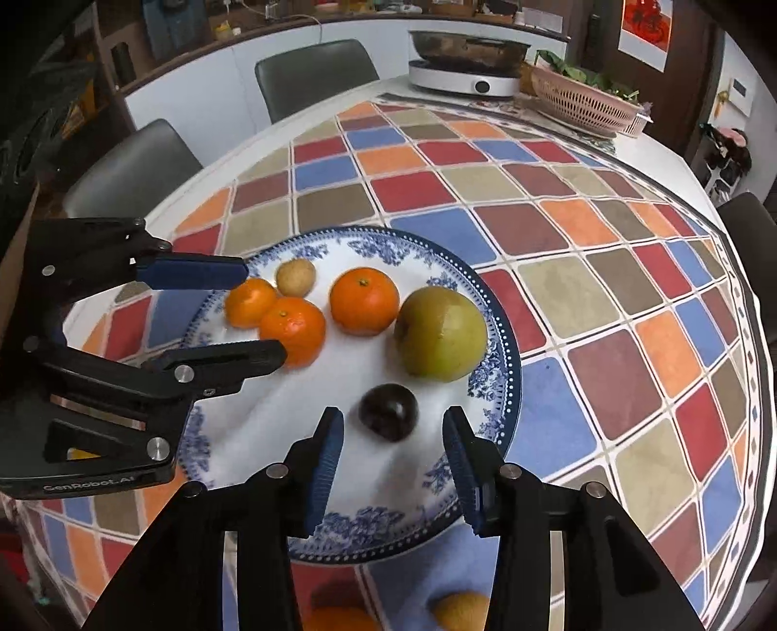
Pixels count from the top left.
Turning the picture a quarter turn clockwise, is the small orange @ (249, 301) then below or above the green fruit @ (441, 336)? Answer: above
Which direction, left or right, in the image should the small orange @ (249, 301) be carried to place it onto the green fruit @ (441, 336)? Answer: right
